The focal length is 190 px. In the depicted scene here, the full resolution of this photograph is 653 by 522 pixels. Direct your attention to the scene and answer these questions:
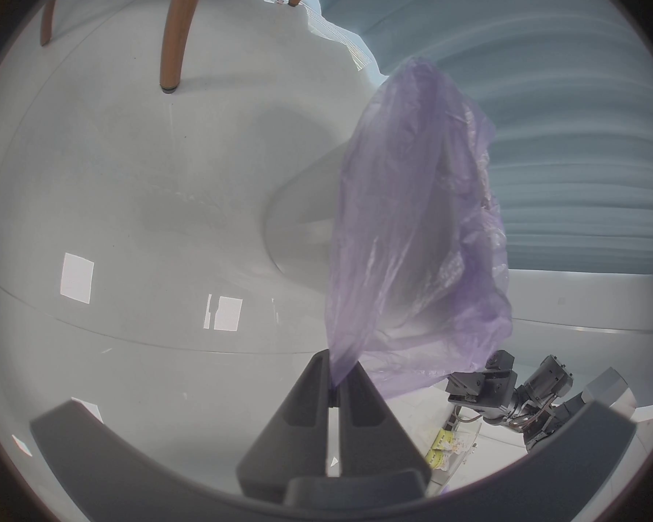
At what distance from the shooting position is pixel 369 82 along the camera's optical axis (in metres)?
0.38

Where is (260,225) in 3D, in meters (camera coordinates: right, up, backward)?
(-0.093, 0.050, -0.254)

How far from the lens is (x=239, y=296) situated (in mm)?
239

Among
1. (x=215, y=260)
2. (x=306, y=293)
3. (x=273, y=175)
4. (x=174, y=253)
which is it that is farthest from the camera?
(x=306, y=293)

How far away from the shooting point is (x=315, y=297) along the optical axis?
0.32 meters

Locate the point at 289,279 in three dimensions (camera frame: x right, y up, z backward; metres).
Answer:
(-0.057, -0.028, -0.286)

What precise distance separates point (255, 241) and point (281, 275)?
0.209 ft

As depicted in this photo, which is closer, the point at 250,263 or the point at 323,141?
the point at 250,263

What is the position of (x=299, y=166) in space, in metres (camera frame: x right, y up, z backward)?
(-0.044, 0.154, -0.285)

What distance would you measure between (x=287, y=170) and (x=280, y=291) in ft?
0.62

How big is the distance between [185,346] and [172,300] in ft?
0.20

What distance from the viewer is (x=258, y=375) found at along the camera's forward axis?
25.7 centimetres

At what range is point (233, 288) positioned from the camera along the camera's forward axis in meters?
0.23

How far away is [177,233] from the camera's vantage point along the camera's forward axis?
0.613ft

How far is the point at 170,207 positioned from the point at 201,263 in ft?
0.26

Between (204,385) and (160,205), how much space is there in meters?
0.24

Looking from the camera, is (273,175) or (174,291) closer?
(174,291)

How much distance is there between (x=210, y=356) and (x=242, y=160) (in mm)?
270

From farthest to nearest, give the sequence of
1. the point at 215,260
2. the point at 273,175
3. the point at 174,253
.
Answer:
1. the point at 273,175
2. the point at 215,260
3. the point at 174,253

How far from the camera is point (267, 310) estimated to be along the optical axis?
266 mm

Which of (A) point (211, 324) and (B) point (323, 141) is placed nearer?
(A) point (211, 324)

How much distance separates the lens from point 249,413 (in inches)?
9.60

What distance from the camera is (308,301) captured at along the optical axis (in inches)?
12.21
